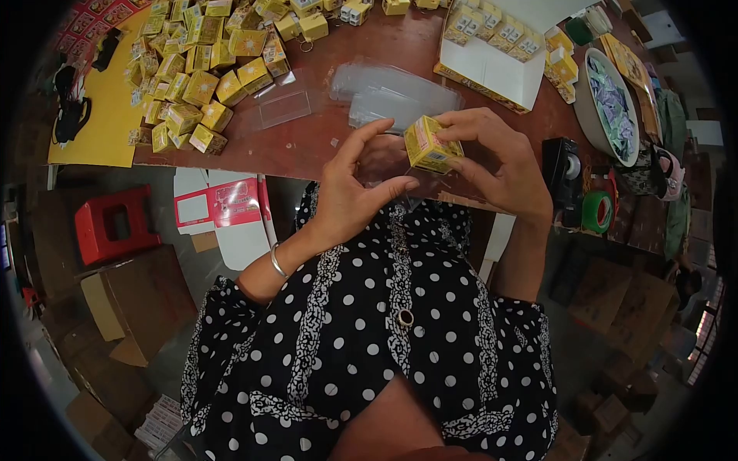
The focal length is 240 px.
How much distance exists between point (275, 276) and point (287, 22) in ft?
1.385

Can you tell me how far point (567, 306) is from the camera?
1159 mm

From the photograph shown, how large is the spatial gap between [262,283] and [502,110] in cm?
51.3

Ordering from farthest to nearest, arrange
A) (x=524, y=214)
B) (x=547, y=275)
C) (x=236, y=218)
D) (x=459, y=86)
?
(x=547, y=275)
(x=236, y=218)
(x=459, y=86)
(x=524, y=214)

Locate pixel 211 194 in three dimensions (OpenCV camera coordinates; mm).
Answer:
(-589, -130, 748)

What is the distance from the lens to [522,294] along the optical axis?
0.305 m

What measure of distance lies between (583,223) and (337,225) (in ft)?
2.006

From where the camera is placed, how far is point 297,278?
0.242 m

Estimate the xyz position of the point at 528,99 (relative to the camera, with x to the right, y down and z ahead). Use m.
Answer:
(0.336, -0.272, 0.364)

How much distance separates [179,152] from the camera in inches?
13.24

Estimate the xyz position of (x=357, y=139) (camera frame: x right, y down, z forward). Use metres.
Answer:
(-0.012, -0.091, 0.228)

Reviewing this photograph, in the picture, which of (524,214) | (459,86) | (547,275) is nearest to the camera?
(524,214)

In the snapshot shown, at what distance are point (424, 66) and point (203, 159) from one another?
0.437m

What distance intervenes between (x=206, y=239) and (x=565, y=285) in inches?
76.41

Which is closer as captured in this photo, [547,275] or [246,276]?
[246,276]

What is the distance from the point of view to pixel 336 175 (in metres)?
0.232

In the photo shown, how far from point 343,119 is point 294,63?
0.489ft

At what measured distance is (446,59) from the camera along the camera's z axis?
34.7 centimetres

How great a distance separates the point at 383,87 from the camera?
0.341 meters

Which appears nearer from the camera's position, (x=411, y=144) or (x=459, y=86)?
(x=411, y=144)

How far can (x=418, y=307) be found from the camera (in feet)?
0.716

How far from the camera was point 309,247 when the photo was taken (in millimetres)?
273

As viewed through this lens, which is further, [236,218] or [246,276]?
[236,218]
